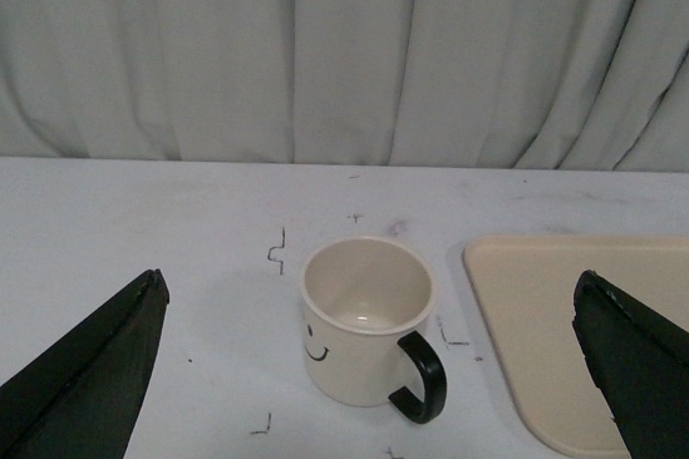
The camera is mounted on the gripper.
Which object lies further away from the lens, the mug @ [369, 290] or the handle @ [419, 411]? I'd go with the mug.
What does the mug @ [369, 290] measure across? Maybe 8.0 centimeters.
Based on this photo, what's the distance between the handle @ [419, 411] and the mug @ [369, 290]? approx 10.2 centimeters
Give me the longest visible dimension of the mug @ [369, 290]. It's about 11.7 centimeters long.
